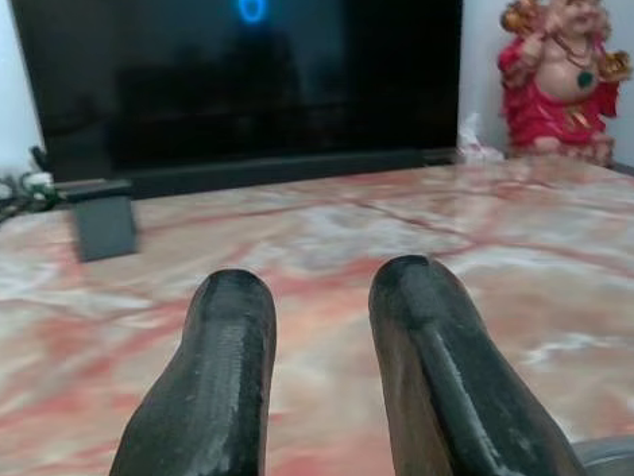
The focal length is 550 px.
Nearer to camera: the surface at x=109, y=345, or the surface at x=115, y=306? Answer in a sentence. Answer: For the surface at x=109, y=345 versus the surface at x=115, y=306, closer to the camera is the surface at x=109, y=345.
Less than 70 cm between the lens and the surface at x=157, y=353? (Y/N) Answer: Y
Is the surface at x=308, y=345 less than 20 cm out from the lens? (Y/N) Answer: N
From where this photo was taken, how far away is the surface at x=219, y=353 in cm? Answer in a sentence. Answer: The depth of the surface at x=219, y=353 is 7.1 cm.
Give me the range from the camera to the surface at x=571, y=53. Use cm. Answer in a sentence. Answer: The camera is separated from the surface at x=571, y=53 by 137.6 cm.
what's the real distance the surface at x=219, y=353 to the surface at x=157, y=353
Use cm. Answer in a sentence. Answer: Between the surface at x=219, y=353 and the surface at x=157, y=353, the distance is 34.0 cm.
